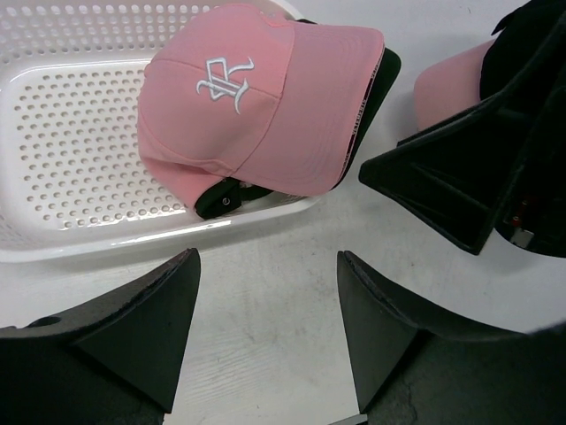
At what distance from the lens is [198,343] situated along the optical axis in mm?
366

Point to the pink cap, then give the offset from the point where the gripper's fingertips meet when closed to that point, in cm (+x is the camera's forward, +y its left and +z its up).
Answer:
(257, 106), offset (14.3, 1.5, 10.9)

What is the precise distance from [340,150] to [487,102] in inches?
4.93

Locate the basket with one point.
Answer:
(71, 150)

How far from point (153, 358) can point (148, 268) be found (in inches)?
11.40

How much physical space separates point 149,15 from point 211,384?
386 millimetres

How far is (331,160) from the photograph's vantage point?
0.894ft

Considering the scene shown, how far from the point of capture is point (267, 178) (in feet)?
1.098

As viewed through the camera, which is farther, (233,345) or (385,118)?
(385,118)

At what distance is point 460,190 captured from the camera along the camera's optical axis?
0.170 m

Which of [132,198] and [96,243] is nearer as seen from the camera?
[96,243]

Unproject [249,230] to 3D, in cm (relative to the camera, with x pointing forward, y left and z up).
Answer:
(40.2, 3.6, -1.6)

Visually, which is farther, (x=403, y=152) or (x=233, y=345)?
(x=233, y=345)

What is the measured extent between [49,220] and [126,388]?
0.331 m

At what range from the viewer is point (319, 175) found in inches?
11.34

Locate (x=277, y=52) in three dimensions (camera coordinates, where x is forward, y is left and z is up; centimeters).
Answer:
(29.2, 0.3, 13.8)

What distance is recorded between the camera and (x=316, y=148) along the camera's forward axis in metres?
0.277

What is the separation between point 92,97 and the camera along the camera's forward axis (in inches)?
14.71

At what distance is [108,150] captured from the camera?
369 mm
